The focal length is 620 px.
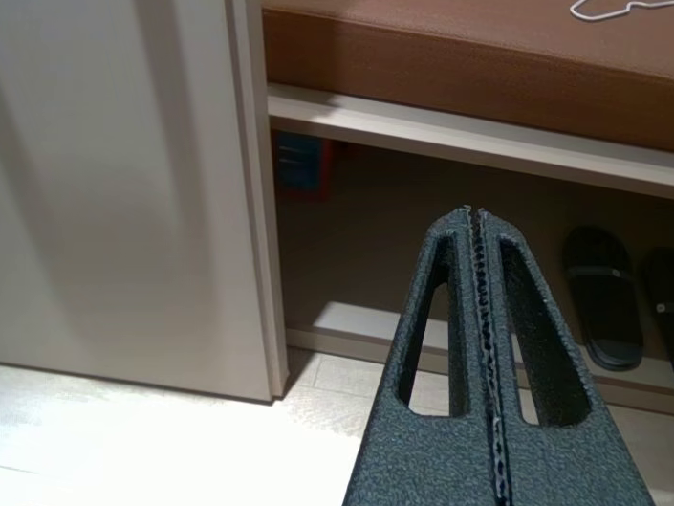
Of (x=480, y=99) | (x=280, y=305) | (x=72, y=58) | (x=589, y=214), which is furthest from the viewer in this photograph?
(x=589, y=214)

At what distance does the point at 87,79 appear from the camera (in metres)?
0.555

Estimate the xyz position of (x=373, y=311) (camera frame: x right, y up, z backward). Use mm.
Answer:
(57, -89, -936)

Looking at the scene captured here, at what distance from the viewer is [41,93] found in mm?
575

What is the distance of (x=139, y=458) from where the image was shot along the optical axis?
33.03 inches

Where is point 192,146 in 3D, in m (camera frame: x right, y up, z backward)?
(-0.130, 0.097, -0.587)

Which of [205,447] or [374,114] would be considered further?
[205,447]

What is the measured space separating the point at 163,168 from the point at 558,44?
1.333ft

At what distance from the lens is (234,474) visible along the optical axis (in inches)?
32.44

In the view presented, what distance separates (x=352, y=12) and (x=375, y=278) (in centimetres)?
45.3

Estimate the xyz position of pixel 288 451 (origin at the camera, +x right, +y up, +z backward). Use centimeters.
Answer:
(-6.4, -27.0, -84.5)

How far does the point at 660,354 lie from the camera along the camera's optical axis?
0.855 metres

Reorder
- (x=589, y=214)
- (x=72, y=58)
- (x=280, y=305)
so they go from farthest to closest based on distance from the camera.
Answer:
(x=589, y=214) > (x=280, y=305) > (x=72, y=58)

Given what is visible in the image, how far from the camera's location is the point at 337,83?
0.672 meters

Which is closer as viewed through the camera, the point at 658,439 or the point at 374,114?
the point at 374,114

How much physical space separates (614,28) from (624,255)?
0.448 m

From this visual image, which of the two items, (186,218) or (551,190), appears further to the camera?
(551,190)

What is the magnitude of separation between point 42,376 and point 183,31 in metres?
0.619

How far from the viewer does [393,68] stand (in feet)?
2.116

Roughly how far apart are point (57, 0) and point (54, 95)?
94 millimetres

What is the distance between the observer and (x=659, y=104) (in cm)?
59.3

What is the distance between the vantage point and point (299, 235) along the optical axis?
3.373 feet

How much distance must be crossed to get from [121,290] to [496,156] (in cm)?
46.3
